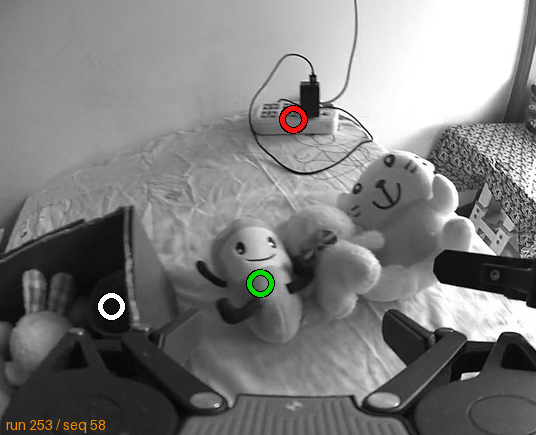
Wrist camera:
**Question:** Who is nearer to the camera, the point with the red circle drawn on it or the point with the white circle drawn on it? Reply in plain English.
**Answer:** Closer: the point with the white circle drawn on it

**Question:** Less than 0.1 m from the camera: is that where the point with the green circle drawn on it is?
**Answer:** no

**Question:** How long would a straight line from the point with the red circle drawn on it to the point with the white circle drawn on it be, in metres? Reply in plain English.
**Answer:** They're about 0.448 m apart.

